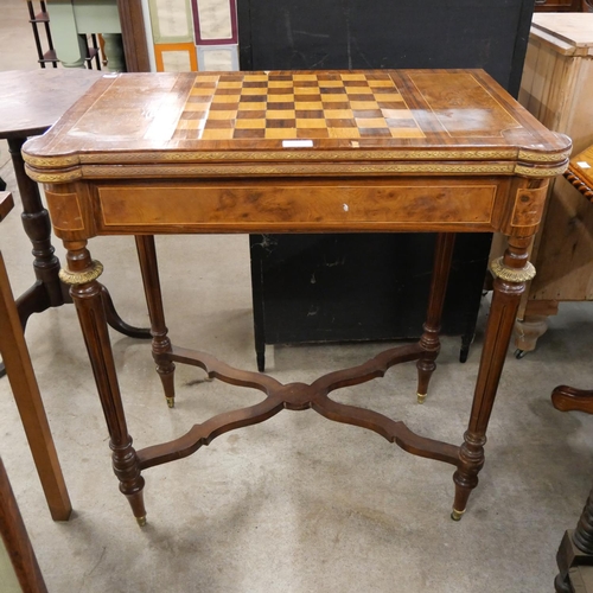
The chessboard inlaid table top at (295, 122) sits 5 ft from the camera.
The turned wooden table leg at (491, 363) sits 5 ft from the camera.
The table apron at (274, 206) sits 5 ft from the camera.
